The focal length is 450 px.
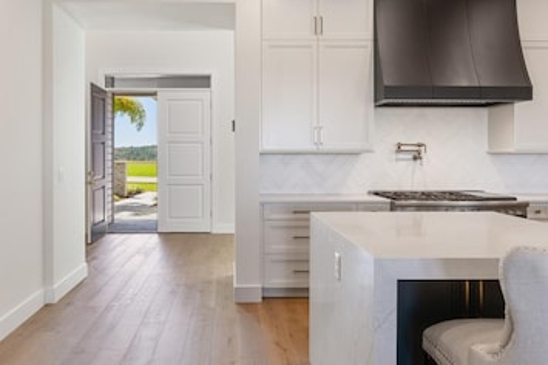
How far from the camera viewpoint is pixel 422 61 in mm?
3957

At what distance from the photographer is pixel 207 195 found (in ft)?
22.0

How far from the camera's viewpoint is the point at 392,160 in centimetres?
446

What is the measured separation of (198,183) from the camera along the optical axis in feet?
21.9

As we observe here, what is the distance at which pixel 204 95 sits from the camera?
6.53 m

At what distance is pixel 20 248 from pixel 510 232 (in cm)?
294

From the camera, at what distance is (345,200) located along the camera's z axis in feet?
12.8

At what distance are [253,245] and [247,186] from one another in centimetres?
49

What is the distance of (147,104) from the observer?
11.8 metres

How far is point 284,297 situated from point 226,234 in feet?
9.10

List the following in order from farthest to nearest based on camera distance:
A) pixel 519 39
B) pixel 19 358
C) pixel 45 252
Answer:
pixel 519 39, pixel 45 252, pixel 19 358

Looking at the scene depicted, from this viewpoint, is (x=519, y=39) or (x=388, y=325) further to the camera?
(x=519, y=39)

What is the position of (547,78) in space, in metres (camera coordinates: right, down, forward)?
(2.36, -0.94, 4.28)

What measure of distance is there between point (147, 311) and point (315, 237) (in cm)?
176

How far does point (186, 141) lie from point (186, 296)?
3176 millimetres

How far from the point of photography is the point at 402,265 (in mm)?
1496

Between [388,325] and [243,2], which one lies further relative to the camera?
[243,2]

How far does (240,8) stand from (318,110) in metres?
1.12

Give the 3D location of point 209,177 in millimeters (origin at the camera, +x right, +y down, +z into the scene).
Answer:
(-979, -98, 6678)

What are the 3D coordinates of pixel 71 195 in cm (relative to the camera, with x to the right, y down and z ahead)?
(-186, 12, 400)

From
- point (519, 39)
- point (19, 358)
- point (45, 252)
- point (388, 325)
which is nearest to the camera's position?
point (388, 325)

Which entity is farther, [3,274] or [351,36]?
[351,36]

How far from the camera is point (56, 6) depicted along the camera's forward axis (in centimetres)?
344
